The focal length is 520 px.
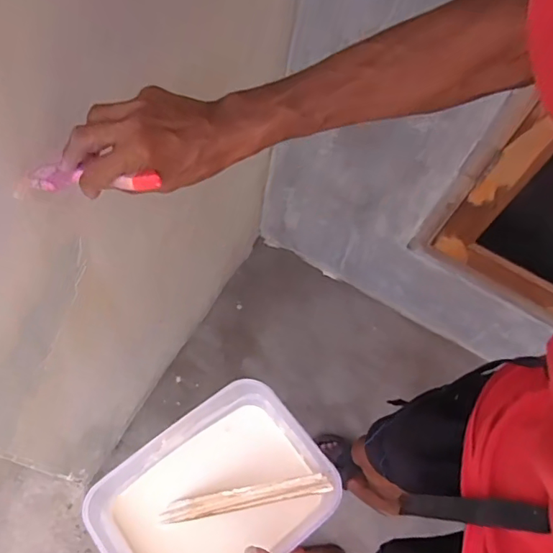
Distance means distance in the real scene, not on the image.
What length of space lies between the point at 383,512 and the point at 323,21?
3.509 ft

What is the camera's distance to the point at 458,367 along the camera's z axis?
4.863 ft

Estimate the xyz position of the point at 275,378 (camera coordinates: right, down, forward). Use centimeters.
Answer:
(-1.0, 30.5, 149.5)

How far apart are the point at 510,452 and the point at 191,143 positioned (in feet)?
1.276

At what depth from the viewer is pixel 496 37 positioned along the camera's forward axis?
0.407m

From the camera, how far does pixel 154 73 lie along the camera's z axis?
3.588 ft

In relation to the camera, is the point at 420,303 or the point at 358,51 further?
the point at 420,303

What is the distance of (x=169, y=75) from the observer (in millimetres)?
1095

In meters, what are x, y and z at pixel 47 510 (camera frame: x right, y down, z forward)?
(-0.617, 0.632, 1.277)

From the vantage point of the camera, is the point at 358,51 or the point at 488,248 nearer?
the point at 358,51

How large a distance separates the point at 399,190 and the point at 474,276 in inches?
11.49

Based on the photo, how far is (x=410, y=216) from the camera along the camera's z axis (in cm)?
117.9

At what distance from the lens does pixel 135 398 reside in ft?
4.090

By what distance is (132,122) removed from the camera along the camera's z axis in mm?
415

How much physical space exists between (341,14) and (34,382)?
0.764 m

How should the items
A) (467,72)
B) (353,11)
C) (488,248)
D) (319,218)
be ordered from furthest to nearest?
(319,218) > (488,248) > (353,11) > (467,72)

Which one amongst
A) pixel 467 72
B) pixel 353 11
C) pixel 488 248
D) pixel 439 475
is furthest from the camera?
pixel 488 248

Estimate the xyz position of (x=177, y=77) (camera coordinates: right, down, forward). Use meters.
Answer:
(-0.206, -0.393, 1.097)

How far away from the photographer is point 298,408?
139.0 cm

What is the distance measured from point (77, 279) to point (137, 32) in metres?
0.568

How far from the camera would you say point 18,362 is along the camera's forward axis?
650 millimetres

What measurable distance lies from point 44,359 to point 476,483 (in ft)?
1.868

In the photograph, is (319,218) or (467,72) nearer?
(467,72)
